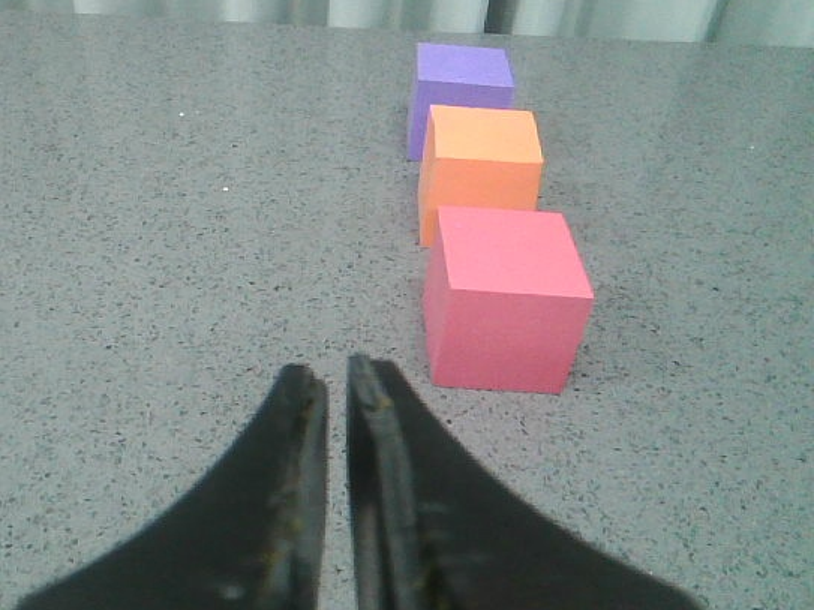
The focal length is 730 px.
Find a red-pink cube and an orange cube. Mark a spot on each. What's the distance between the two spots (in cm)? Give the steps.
Red-pink cube: at (508, 297), depth ≈ 30.4 cm
Orange cube: at (481, 159), depth ≈ 38.5 cm
Gap across the image ≈ 6.6 cm
Depth gap = 38.5 - 30.4 = 8.1 cm
Straight-line distance = sqrt(gap across the image^2 + depth gap^2) = sqrt(6.6^2 + 8.1^2) = 10.4 cm
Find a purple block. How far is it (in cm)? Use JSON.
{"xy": [456, 74], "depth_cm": 47.1}
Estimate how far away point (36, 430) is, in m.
0.308
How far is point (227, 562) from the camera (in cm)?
6.1
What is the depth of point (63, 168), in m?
0.468
